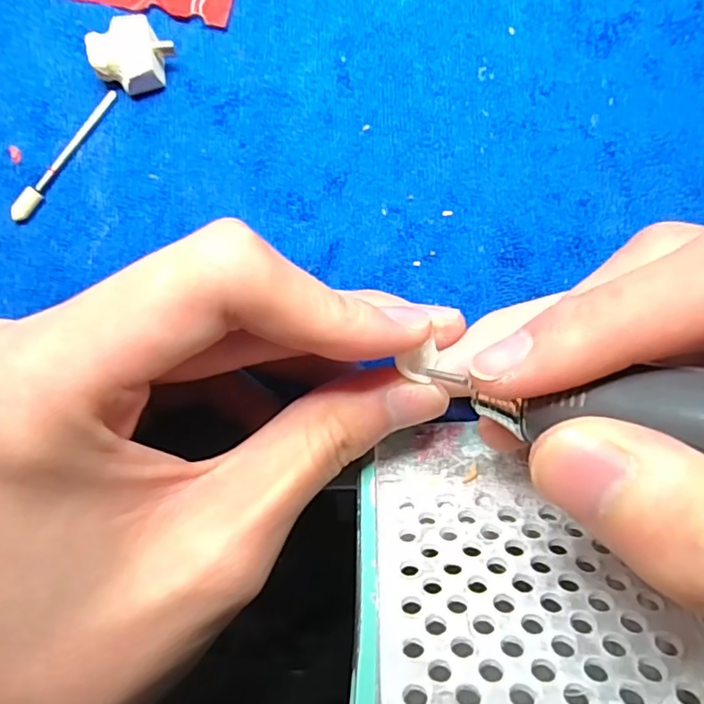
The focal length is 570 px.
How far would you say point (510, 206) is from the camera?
0.546 ft

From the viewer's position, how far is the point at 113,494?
0.350ft

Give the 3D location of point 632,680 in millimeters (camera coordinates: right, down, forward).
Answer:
(53, 63, 104)

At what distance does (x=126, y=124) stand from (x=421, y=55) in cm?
8.9

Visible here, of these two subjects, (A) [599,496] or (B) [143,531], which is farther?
(B) [143,531]

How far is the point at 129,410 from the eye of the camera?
0.343 feet

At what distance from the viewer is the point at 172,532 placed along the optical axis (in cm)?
11.3

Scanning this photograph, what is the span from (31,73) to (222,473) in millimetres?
146

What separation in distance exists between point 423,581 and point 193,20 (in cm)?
17.1

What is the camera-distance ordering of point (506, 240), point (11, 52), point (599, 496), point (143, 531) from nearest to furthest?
point (599, 496)
point (143, 531)
point (506, 240)
point (11, 52)

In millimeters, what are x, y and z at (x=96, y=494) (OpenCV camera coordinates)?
(-47, 27, 104)

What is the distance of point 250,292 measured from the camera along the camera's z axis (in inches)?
4.05

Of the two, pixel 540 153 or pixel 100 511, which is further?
pixel 540 153

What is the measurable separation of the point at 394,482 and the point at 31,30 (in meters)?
0.18

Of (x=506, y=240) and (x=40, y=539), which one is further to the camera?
(x=506, y=240)

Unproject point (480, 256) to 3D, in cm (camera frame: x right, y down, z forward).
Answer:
(3.6, -2.6, 16.6)

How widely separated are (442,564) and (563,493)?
49 mm

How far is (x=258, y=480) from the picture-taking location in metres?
0.12

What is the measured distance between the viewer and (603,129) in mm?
166

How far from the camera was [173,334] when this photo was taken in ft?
0.33

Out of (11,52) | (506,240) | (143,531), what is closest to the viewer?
(143,531)

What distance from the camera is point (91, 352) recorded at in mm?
95

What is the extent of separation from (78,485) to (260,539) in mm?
37
